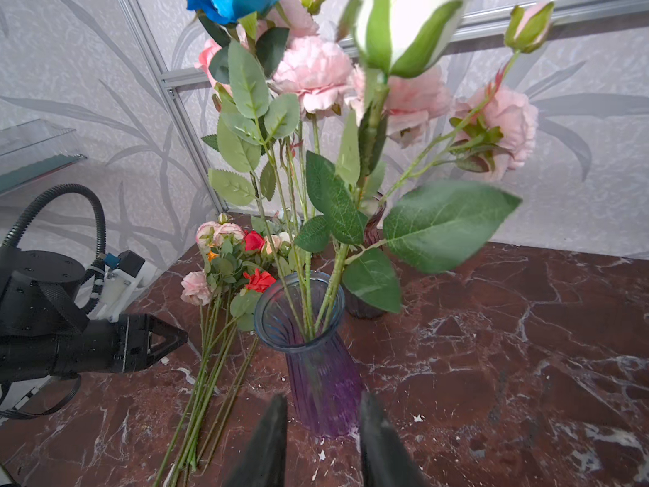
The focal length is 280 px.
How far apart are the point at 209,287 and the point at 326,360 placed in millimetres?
390

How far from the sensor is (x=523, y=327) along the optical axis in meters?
0.469

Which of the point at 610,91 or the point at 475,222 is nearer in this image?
the point at 475,222

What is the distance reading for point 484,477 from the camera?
34.0 centimetres

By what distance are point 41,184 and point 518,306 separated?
98.1cm

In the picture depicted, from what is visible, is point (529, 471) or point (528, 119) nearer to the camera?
point (528, 119)

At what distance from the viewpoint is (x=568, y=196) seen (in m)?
0.541

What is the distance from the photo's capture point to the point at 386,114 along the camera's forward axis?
0.193 meters

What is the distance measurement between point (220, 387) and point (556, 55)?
2.440ft

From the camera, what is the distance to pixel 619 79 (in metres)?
0.427

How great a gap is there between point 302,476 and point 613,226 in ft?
2.221

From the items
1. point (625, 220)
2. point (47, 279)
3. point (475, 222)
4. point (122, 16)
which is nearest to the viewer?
point (475, 222)

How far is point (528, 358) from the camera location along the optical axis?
0.432 metres

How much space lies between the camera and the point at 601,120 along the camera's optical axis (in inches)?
18.17

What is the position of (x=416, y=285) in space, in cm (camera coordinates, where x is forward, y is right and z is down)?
(57.5, 18.6, 8.1)

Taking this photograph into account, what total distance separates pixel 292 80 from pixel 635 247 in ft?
2.273

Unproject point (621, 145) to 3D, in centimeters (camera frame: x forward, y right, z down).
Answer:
(46.9, 48.5, -15.0)

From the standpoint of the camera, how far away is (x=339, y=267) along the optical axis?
0.294 m

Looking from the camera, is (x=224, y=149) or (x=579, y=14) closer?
(x=224, y=149)

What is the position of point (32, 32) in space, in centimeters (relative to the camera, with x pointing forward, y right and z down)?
(55.4, -58.6, -39.8)

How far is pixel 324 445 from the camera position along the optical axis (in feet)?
1.295

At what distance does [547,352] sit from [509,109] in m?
0.379

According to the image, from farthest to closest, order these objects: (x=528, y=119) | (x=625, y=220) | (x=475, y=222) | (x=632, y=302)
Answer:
1. (x=625, y=220)
2. (x=632, y=302)
3. (x=528, y=119)
4. (x=475, y=222)
